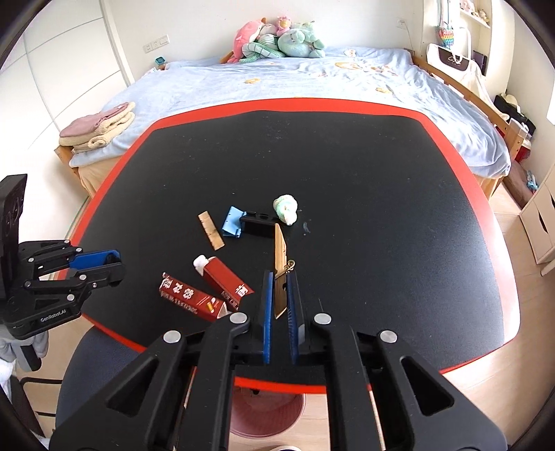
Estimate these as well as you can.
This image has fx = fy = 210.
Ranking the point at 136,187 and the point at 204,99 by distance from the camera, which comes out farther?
the point at 204,99
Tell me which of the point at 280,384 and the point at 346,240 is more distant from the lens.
the point at 346,240
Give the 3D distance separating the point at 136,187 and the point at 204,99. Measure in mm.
about 547 millimetres
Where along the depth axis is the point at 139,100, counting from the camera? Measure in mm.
about 729 millimetres
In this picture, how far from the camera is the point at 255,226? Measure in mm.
about 222 millimetres
